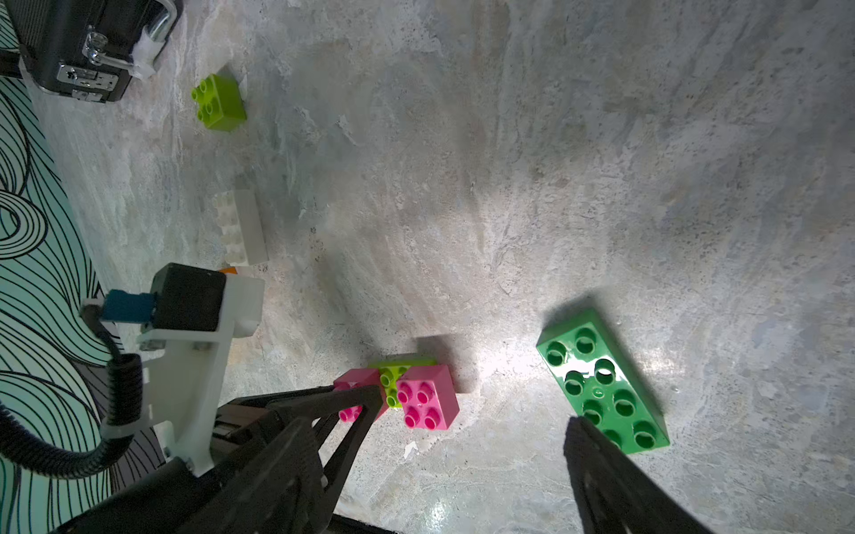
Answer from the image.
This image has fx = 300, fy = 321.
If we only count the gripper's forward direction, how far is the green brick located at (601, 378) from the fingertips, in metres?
The green brick located at (601, 378) is 0.046 m ahead.
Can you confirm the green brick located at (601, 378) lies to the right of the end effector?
yes
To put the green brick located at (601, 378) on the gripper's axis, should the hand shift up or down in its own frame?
To aim directly at the green brick located at (601, 378), the end effector must shift, in its own frame, down.
